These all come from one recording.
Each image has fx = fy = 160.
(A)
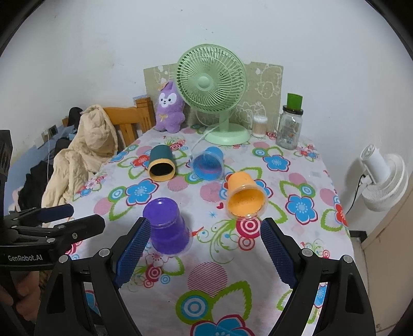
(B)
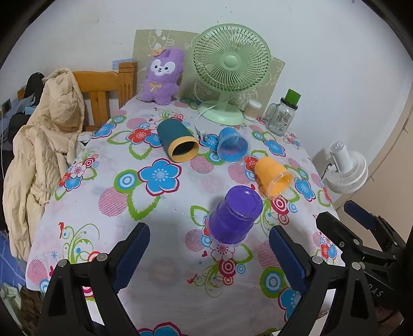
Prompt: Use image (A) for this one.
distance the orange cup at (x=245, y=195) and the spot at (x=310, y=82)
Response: 0.517 m.

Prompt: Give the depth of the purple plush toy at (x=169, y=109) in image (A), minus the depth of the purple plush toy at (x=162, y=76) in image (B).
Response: 0.136 m.

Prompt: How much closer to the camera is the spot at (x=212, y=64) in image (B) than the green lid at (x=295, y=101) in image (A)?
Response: 0.062 m.

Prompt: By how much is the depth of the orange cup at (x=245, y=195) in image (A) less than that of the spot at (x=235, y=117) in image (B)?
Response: 0.184 m.

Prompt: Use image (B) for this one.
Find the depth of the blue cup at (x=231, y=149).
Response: 0.396 m.

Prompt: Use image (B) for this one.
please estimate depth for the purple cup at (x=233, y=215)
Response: 0.195 m.

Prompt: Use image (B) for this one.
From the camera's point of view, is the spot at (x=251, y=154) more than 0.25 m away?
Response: Yes.

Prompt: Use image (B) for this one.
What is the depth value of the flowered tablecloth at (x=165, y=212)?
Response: 0.254 m.

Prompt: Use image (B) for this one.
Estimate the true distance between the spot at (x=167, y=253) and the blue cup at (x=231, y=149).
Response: 0.289 m.

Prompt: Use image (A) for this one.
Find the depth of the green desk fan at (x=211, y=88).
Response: 0.379 m.

